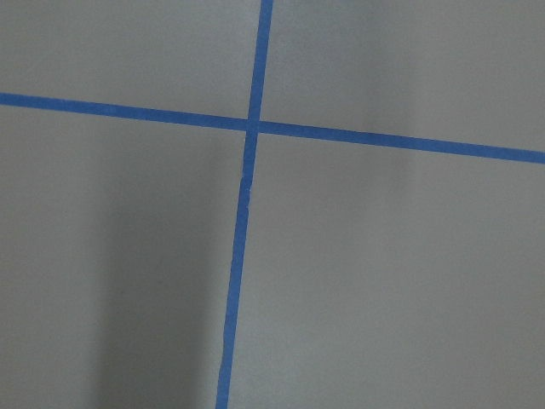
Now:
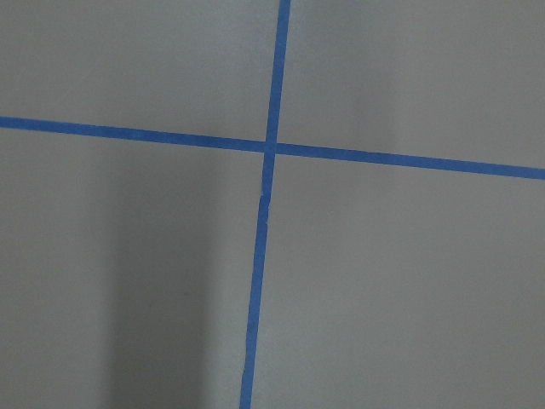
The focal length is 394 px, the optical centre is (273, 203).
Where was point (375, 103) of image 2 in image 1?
[368, 79]
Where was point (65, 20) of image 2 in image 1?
out of view
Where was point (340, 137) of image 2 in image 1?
[328, 115]
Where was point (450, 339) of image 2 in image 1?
[445, 336]
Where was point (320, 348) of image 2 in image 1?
[304, 343]
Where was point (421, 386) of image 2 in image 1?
[413, 386]
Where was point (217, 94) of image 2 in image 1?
[196, 67]
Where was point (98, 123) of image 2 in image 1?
[67, 97]
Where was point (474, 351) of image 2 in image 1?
[471, 349]
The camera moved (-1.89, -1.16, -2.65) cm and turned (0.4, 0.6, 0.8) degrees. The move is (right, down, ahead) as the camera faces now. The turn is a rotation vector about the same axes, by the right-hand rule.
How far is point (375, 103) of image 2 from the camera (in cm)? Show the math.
In image 1: (368, 79)
Lens distortion: small
Corrected for the turn = (368, 79) rotated by (-0.4, -0.6, -0.8) degrees = (362, 81)
Parallax in y = 81 - 103 = -22 px
Pixels from centre = 81 - 203 = -122 px
Depth = (focal length × move down - pixels from centre × move ahead) / parallax = (394 × (-1.16) - (-122) × (-2.65)) / (-22) = (-457.04 - 323.3) / (-22) = -780.34 / (-22) = 35.5 cm
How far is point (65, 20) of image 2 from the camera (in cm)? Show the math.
In image 1: out of view, so can't triangulate
Estimated depth ≈ 35.1 cm
